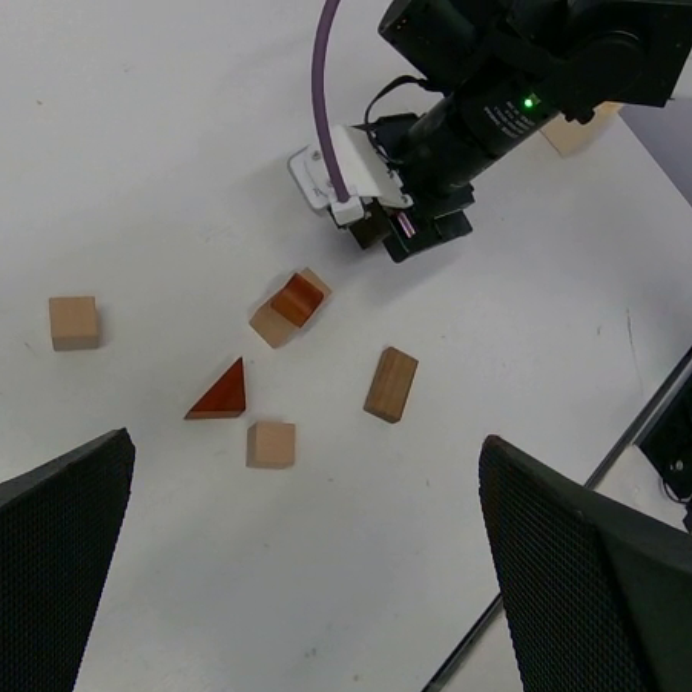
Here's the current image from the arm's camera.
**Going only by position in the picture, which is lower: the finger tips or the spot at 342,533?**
The spot at 342,533

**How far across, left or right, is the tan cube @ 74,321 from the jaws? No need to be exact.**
170 mm left

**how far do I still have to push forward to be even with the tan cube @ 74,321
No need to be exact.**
Roughly 206 mm

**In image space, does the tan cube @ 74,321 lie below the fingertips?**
No

